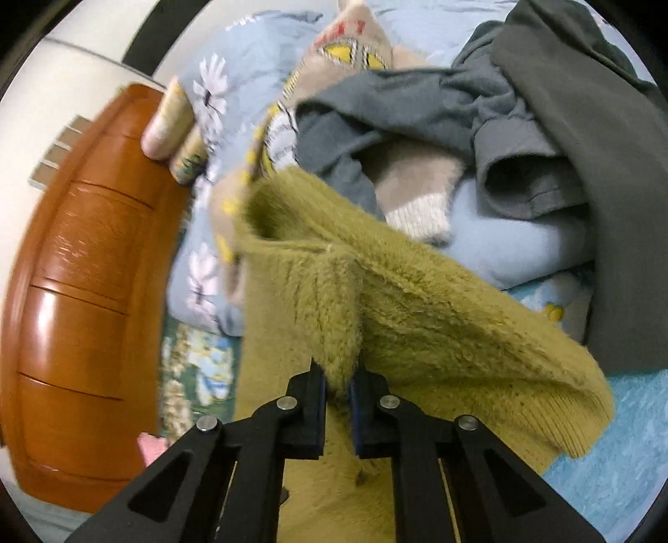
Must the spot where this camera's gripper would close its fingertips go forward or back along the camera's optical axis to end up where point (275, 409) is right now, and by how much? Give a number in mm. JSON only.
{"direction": "back", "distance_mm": 54}

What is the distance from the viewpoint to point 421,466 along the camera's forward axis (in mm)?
51

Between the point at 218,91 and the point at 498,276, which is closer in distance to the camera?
the point at 498,276

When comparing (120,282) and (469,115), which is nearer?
(469,115)

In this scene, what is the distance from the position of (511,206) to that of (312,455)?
193mm

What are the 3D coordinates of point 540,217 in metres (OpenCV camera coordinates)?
(0.151, -0.051, 0.138)

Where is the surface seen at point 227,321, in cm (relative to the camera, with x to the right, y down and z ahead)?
(-14.9, 4.8, 33.7)

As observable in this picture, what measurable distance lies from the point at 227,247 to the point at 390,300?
223mm

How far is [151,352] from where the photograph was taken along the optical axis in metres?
0.607

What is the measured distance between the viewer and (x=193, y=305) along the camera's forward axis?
39.4 centimetres

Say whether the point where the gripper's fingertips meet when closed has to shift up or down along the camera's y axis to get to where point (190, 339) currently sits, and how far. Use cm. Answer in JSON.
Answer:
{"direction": "down", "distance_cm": 7.8}

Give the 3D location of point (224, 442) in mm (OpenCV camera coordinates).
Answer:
(-33, 47, 63)

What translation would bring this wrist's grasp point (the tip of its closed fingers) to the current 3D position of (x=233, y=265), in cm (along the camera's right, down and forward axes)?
(-11.4, -6.2, 14.5)

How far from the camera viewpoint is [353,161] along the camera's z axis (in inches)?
7.09

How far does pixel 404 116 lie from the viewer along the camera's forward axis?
0.533 feet

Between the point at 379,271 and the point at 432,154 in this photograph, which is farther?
the point at 432,154

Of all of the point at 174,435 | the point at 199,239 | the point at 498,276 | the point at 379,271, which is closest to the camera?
the point at 379,271

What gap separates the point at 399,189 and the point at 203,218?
368 mm

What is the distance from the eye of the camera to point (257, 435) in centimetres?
6.3

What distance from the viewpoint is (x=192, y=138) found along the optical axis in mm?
655

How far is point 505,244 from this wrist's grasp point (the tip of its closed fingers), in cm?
14.6

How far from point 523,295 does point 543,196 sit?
83 mm

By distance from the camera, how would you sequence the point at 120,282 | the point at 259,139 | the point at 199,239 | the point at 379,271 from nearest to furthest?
the point at 379,271
the point at 259,139
the point at 199,239
the point at 120,282

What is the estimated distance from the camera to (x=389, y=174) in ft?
0.660

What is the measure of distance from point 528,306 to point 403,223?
0.408ft

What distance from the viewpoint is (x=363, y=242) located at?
0.122m

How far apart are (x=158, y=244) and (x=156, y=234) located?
0.123 feet
